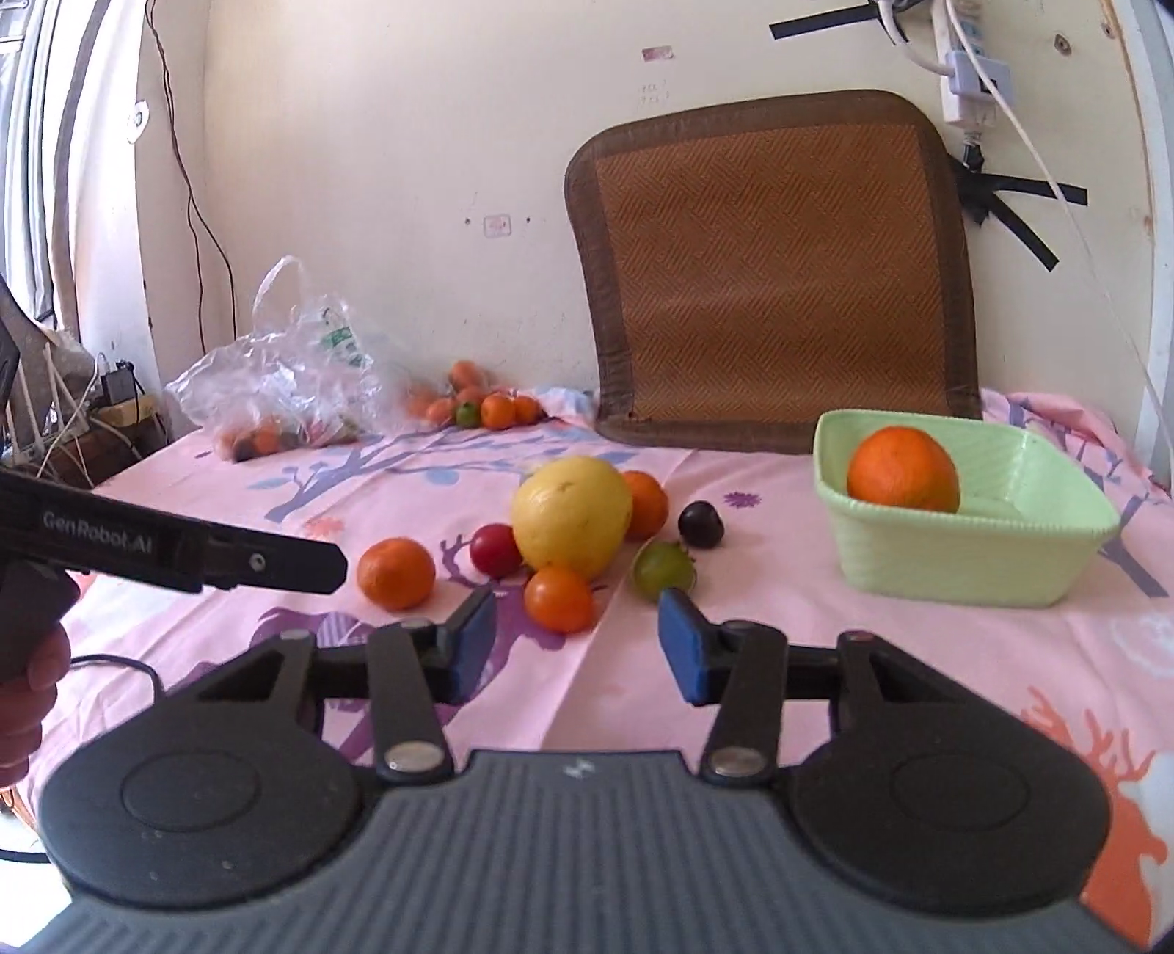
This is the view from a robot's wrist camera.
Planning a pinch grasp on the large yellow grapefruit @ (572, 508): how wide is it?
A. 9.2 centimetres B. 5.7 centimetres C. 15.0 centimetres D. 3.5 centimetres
B. 5.7 centimetres
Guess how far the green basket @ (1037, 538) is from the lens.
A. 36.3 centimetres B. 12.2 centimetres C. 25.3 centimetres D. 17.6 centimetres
D. 17.6 centimetres
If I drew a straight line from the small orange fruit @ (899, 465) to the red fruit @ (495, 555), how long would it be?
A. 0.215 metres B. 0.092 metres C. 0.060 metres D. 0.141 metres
A. 0.215 metres
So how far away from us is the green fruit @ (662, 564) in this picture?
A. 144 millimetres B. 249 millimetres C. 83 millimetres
B. 249 millimetres
